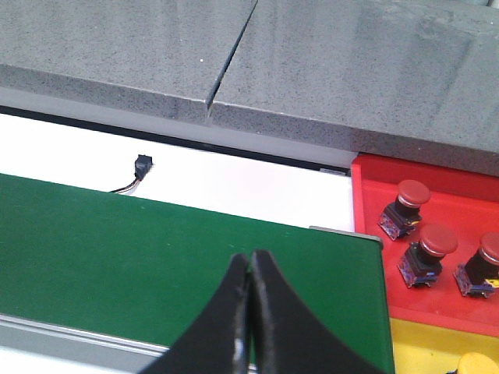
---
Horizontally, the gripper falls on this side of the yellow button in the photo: left
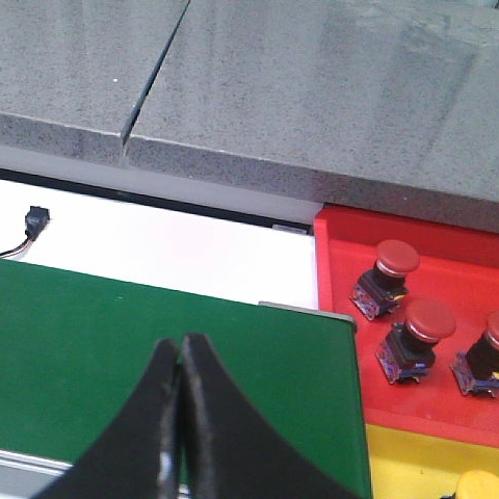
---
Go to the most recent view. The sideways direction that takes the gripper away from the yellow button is left.
